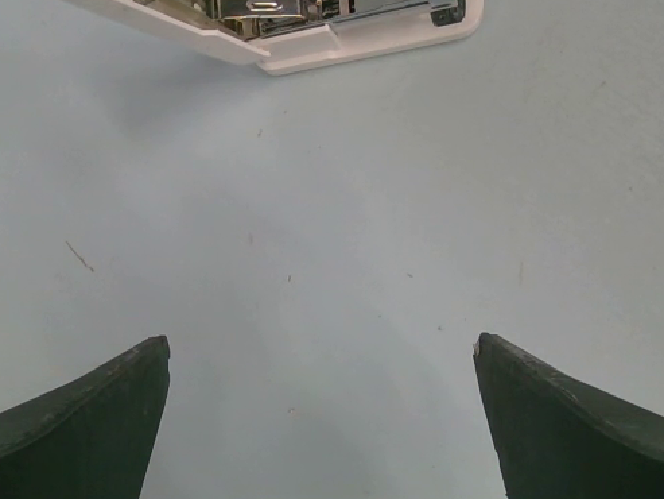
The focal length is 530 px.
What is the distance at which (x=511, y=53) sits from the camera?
22.0 cm

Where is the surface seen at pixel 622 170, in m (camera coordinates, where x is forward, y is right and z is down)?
(0.208, 0.115, -0.031)

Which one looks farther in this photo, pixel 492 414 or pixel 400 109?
pixel 400 109

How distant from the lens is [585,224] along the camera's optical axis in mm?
212

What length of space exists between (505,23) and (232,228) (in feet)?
0.506

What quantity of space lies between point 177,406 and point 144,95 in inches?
6.42

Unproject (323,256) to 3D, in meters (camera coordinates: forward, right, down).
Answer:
(0.245, -0.004, 0.003)

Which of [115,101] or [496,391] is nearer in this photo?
[496,391]

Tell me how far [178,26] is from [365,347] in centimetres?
15.5

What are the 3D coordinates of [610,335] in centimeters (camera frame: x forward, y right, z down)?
(20.9, 11.1, 3.4)

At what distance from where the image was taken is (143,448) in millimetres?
125

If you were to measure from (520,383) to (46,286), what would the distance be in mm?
272

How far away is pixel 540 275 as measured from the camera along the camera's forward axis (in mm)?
217

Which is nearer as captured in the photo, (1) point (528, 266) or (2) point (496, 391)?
(2) point (496, 391)

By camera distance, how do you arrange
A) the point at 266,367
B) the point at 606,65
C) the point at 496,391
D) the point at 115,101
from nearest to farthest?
the point at 496,391 < the point at 606,65 < the point at 266,367 < the point at 115,101

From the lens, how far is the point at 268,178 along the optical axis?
0.253 m

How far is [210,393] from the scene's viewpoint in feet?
0.865

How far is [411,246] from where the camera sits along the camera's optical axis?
9.18 inches

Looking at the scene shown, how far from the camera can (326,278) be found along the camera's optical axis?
245mm

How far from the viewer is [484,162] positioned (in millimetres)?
223

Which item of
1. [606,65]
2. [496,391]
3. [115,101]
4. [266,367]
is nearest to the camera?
[496,391]

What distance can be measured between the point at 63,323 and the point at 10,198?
0.267 ft

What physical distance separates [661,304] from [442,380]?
9.1cm
